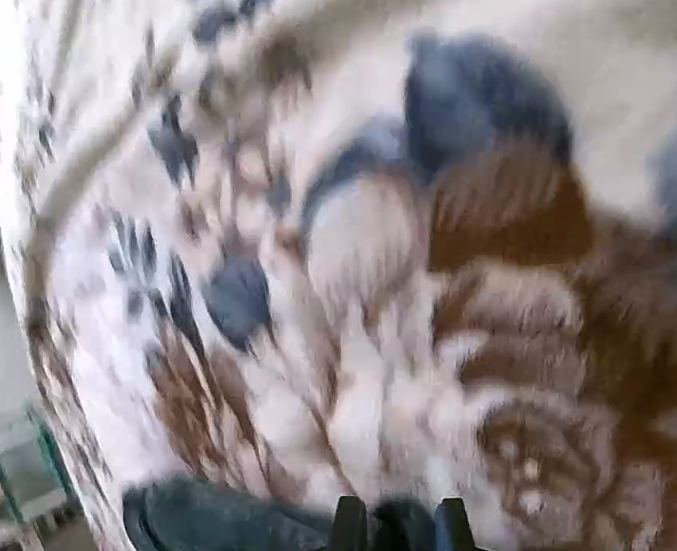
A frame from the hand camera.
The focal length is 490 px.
Query: Camera distance of pixel (x=587, y=293) (metres)? Just the number.
Result: 0.102
Query: Estimate the distance between the camera and pixel (x=443, y=311). (in metres) Just the number.
Result: 0.134
Query: Estimate the distance that separates pixel (x=673, y=241) and pixel (x=545, y=407). (in metres) Just the number.
Result: 0.054
Query: Taking 0.2 m as the threshold, is pixel (x=673, y=241) beyond it from the camera? Answer yes or no.
Result: No.
